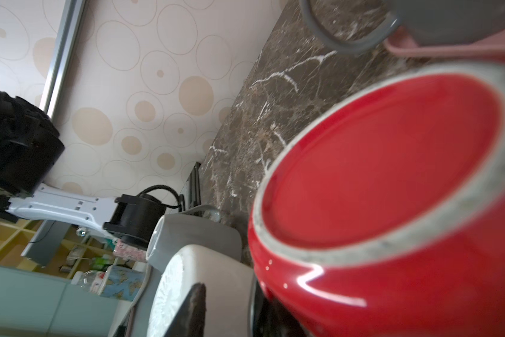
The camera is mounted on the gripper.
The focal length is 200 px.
Question: Gust hitting the dark grey mug @ (438, 21) on its centre-facing side: would it move right or left in the photo?
Answer: right

Question: Swiping the dark grey mug @ (438, 21) away from the gripper: right or left, from the camera's view?
Answer: right

